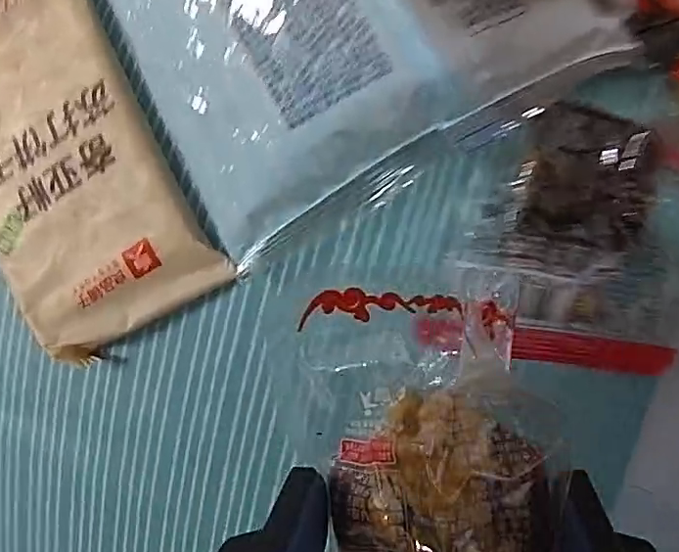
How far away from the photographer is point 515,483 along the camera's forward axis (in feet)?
0.35

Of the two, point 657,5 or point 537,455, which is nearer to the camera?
point 537,455

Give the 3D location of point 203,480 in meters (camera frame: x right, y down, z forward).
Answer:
(-0.046, 0.065, 0.186)

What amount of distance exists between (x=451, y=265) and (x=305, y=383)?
68mm

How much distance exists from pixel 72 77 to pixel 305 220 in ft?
0.27

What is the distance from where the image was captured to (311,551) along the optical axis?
10.0 cm

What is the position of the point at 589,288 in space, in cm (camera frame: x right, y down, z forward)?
(8.0, 0.3, 18.1)

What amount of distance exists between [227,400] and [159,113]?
89 mm

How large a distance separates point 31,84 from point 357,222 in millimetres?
110

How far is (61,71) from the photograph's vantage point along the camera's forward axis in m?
0.16

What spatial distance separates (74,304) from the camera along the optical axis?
0.17 metres

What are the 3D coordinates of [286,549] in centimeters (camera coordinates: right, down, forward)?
(-0.9, 4.2, 8.7)

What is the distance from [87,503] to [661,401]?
0.21 m

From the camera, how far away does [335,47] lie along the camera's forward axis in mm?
145

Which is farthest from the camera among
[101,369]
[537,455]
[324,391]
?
[101,369]

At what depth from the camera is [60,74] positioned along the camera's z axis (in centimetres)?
15.8

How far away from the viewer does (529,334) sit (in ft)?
0.60

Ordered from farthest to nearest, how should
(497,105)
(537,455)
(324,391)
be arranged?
(497,105), (324,391), (537,455)

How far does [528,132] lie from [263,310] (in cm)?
9.5

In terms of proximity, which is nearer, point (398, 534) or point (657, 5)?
point (398, 534)

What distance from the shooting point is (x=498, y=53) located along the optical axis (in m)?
0.15

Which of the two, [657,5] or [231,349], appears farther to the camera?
[231,349]

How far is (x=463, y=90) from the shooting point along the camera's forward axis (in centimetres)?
15.0
